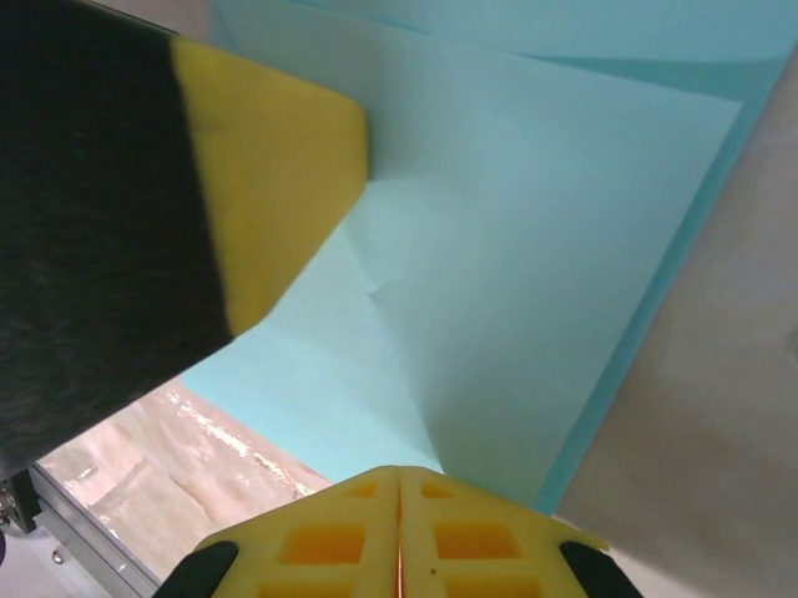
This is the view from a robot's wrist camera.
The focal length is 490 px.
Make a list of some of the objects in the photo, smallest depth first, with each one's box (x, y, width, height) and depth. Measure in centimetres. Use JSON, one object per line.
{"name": "light blue paper sheet", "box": [297, 0, 501, 61], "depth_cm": 6.0}
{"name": "light blue paper sheet", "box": [187, 0, 552, 505], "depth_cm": 7.9}

